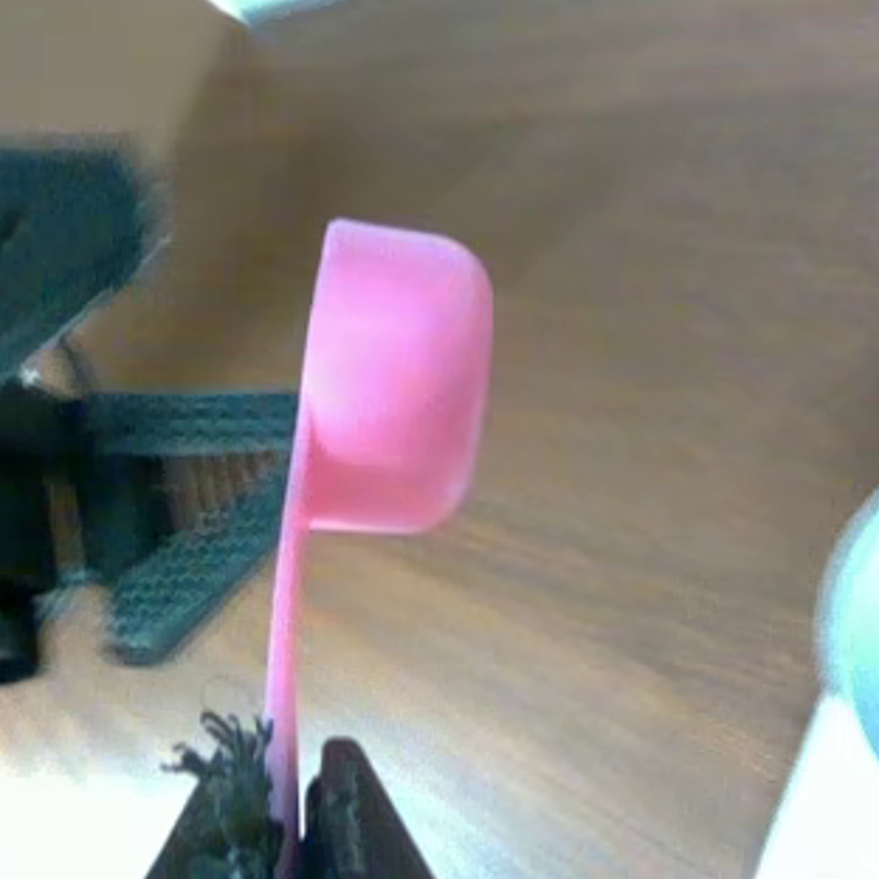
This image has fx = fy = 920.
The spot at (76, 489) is 10 in above the table.
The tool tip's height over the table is 12 in.
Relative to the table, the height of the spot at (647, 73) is 0 in.
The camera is 14 in above the table.
